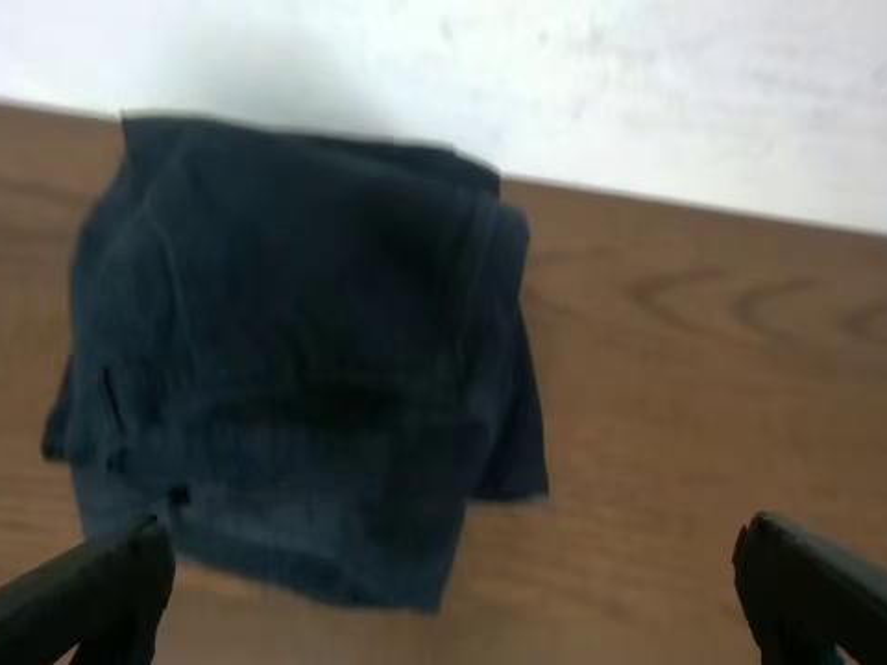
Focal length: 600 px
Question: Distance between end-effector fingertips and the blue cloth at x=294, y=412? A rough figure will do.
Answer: approx. 280 millimeters

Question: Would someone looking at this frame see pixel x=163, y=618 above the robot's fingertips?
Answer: no

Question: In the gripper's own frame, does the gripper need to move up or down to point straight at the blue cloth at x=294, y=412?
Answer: down

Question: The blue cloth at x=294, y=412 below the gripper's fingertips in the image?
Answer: no

